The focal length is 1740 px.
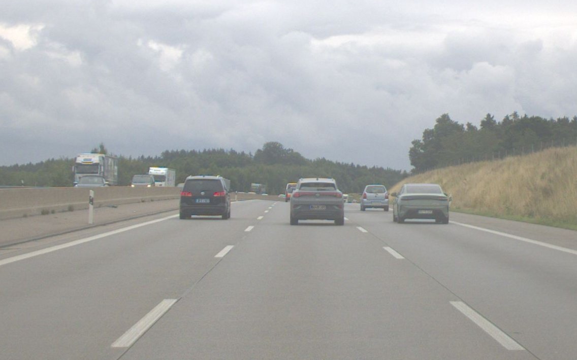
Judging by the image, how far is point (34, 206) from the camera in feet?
177

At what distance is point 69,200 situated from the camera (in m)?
62.1

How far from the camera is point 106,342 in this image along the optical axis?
16002 mm

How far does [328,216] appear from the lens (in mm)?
57235

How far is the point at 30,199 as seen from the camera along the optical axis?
53.7 m

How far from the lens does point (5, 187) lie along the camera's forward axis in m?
49.7

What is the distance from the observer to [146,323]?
59.3ft

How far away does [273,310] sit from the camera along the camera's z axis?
1982cm

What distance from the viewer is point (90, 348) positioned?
15.3 metres
